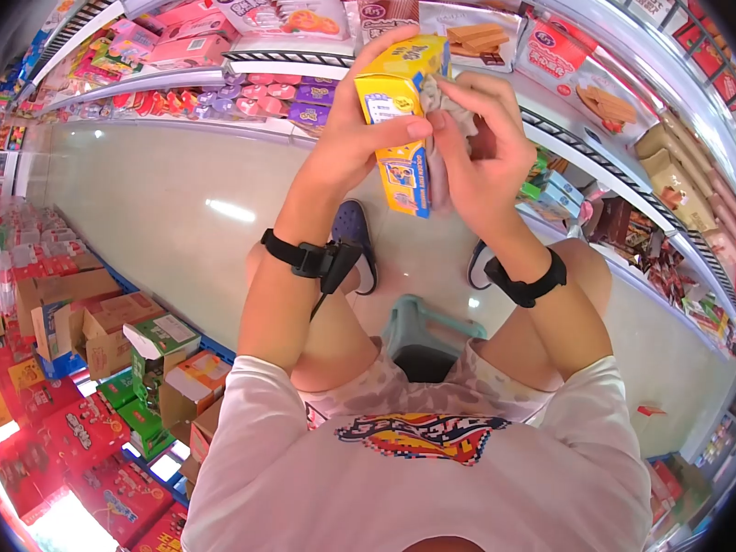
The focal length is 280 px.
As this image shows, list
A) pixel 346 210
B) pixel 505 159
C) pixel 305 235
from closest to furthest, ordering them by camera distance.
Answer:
pixel 505 159 < pixel 305 235 < pixel 346 210

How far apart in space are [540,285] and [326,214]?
0.776 feet

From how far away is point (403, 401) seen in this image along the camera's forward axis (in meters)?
0.48

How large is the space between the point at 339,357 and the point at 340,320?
5.4 cm

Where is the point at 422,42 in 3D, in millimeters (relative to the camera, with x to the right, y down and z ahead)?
(49, -201, 178)

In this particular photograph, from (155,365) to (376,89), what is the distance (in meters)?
1.32

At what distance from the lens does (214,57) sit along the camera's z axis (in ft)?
1.15

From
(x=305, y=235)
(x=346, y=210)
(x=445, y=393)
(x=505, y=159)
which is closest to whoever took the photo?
(x=505, y=159)

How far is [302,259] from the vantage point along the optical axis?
285mm

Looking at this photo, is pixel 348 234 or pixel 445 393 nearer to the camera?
pixel 445 393

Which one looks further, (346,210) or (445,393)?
(346,210)

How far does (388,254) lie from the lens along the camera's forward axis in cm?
89.6

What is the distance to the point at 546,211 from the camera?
56.7cm

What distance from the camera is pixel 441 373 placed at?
605 mm

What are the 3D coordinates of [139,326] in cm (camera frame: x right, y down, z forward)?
(-89.0, 20.4, 82.6)

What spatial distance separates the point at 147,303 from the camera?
0.98 meters

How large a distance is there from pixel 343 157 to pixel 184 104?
0.84 metres

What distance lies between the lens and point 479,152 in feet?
0.76

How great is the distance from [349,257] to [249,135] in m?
0.69

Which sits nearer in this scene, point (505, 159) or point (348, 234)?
point (505, 159)

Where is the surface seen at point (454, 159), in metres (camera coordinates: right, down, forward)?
(0.068, -0.091, 0.201)

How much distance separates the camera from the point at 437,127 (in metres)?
0.19

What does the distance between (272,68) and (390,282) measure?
0.72 m
